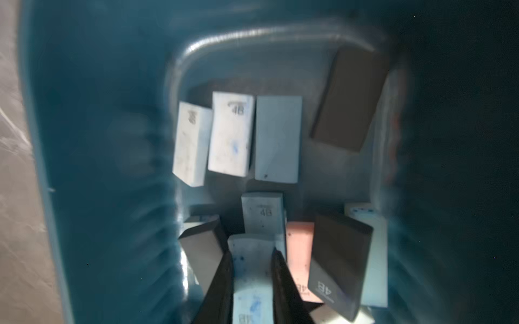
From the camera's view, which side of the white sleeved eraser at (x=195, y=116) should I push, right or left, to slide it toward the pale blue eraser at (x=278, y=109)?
left

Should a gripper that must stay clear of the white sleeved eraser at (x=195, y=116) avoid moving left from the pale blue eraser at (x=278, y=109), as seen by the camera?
yes

